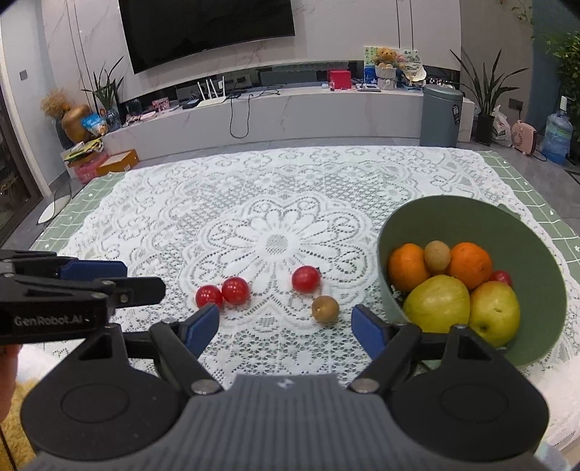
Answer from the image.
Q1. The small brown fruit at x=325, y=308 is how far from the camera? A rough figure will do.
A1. 0.25 meters

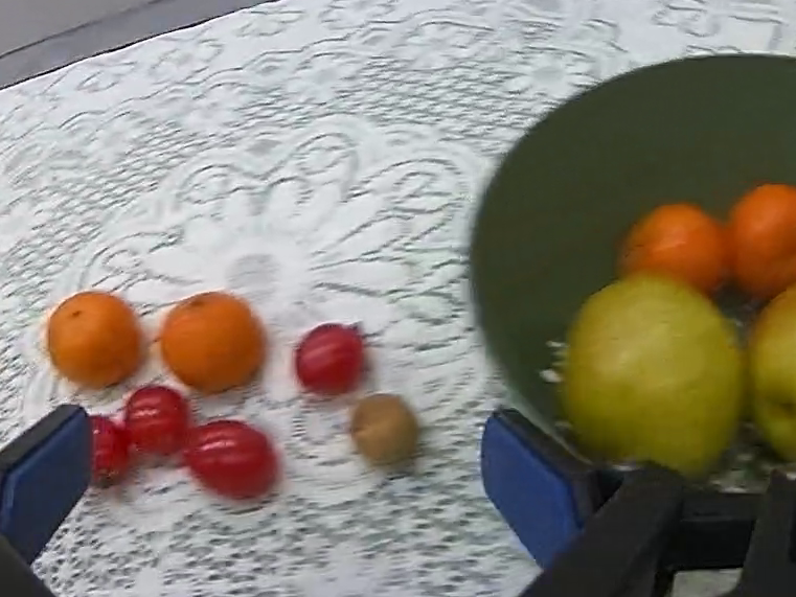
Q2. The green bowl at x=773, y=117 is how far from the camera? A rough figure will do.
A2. 0.27 meters

